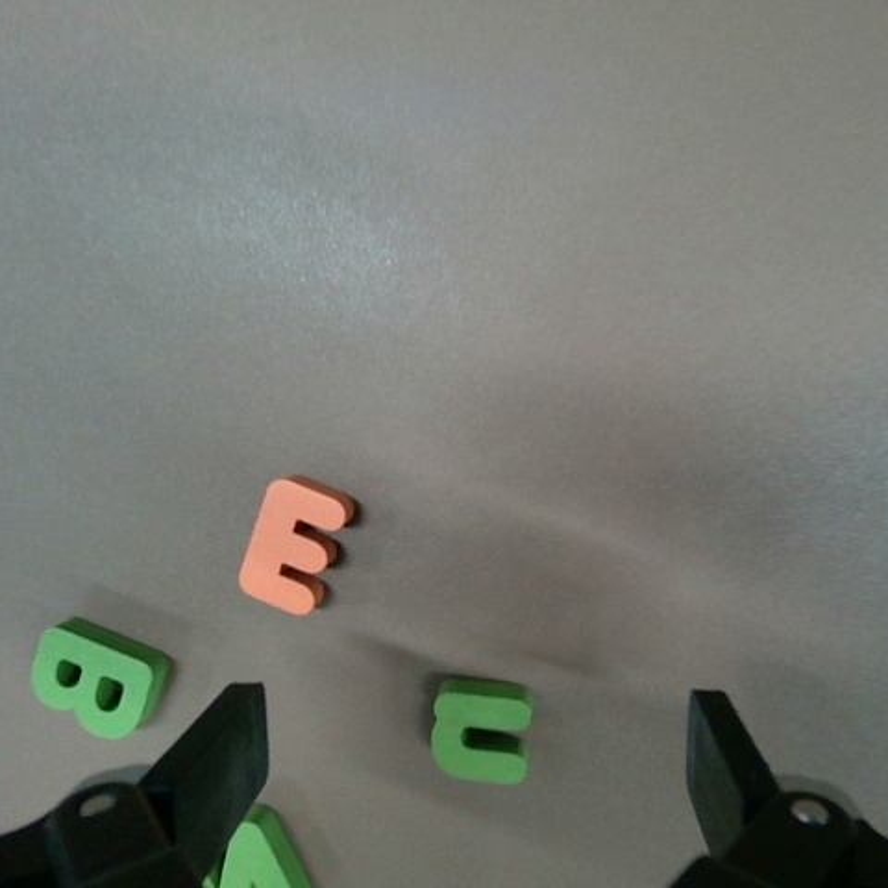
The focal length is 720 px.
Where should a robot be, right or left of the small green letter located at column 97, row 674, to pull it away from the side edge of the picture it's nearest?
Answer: Right.
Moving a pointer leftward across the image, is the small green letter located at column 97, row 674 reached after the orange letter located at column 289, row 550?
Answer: Yes.
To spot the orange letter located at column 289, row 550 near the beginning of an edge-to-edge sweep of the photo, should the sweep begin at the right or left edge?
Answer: Left.
